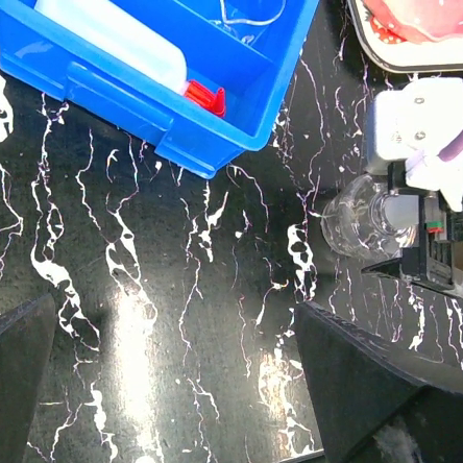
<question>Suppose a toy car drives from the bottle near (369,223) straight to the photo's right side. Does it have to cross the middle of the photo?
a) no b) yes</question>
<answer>a</answer>
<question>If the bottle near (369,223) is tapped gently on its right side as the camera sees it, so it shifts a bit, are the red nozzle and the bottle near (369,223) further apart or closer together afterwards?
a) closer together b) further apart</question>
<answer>a</answer>
